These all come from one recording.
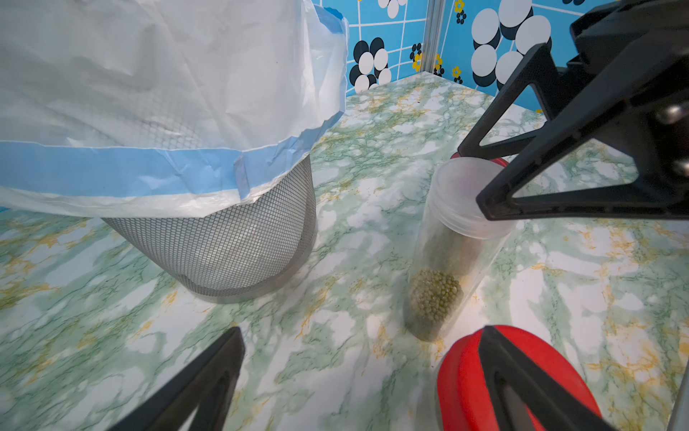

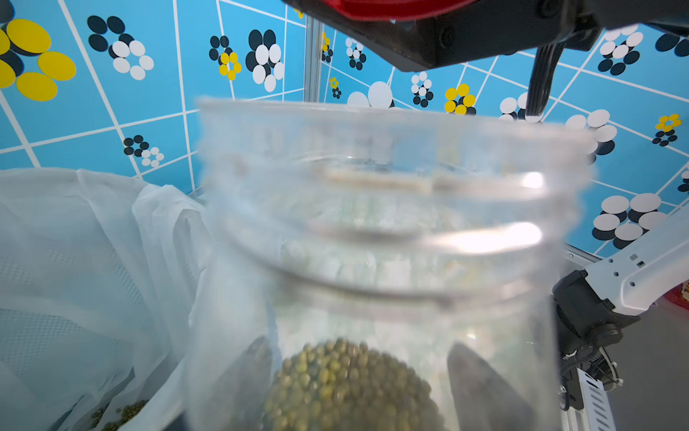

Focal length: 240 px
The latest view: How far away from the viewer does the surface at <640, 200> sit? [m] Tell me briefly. Around 0.529 m.
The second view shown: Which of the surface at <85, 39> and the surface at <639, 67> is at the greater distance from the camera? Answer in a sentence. The surface at <639, 67> is further away.
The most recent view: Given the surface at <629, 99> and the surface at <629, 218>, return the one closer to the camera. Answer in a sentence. I'd say the surface at <629, 99>.
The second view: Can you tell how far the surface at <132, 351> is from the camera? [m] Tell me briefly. Estimated at 0.272 m.
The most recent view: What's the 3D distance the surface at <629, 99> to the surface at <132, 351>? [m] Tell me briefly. About 0.884 m.
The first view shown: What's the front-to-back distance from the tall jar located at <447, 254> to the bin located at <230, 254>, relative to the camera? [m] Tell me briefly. Close to 0.072 m.
